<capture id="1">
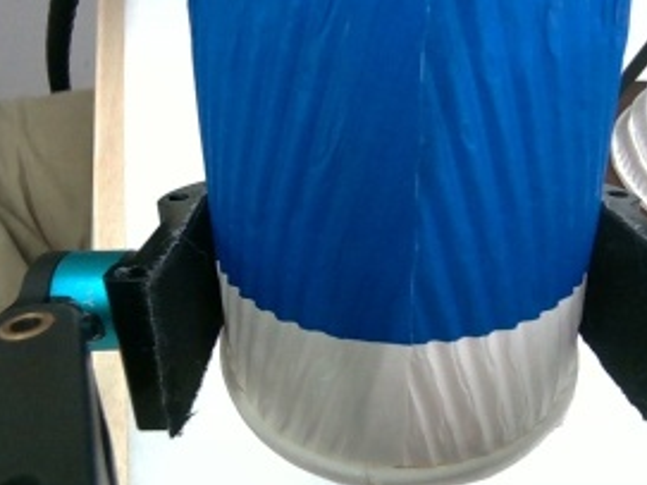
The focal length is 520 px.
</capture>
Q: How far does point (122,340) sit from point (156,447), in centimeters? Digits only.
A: 12.5
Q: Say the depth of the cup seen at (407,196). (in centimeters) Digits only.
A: 6.4
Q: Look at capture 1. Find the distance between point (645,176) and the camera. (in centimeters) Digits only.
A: 21.6
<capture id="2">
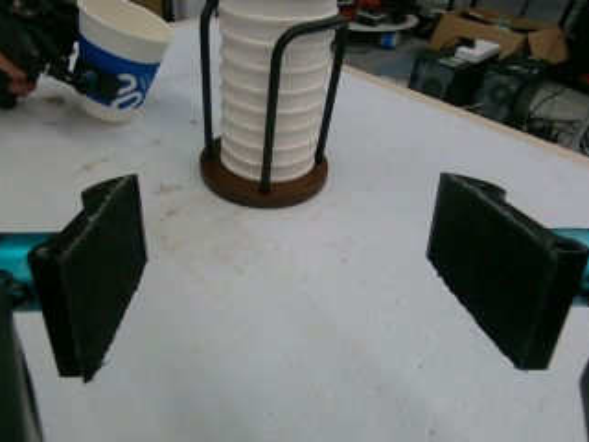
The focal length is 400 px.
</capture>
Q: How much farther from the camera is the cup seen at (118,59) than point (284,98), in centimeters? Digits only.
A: 5.8
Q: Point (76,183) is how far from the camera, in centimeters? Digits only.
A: 30.0
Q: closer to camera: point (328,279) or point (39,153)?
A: point (328,279)
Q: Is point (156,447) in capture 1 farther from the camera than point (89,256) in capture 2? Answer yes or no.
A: Yes.
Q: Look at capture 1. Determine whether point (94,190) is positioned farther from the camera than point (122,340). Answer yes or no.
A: Yes.
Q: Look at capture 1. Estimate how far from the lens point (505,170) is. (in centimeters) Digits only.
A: 6.5
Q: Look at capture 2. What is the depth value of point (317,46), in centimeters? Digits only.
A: 25.4
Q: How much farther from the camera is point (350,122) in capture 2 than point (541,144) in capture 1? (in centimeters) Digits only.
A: 36.2
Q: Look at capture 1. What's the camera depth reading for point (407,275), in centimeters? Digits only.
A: 6.8
